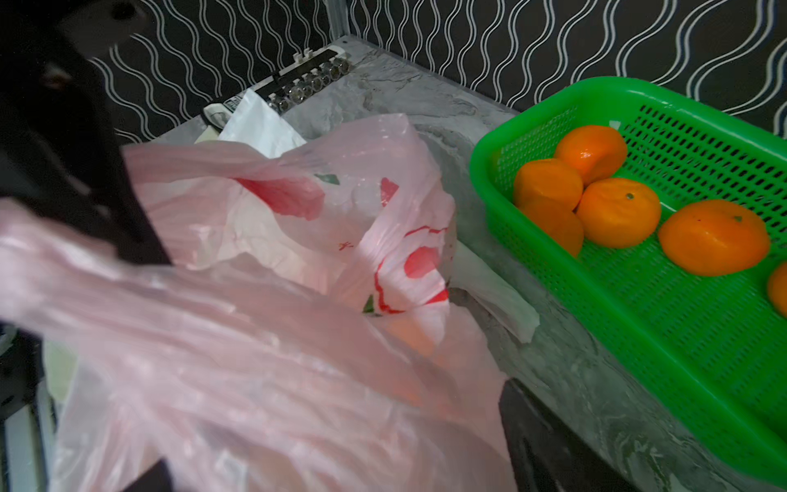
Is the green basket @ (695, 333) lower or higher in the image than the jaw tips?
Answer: higher
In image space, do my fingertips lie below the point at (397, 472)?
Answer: no
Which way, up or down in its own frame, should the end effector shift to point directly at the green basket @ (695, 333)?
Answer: down
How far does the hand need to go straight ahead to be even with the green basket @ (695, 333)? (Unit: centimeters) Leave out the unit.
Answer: 15.1
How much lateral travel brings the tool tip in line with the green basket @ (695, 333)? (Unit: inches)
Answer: right 12.5
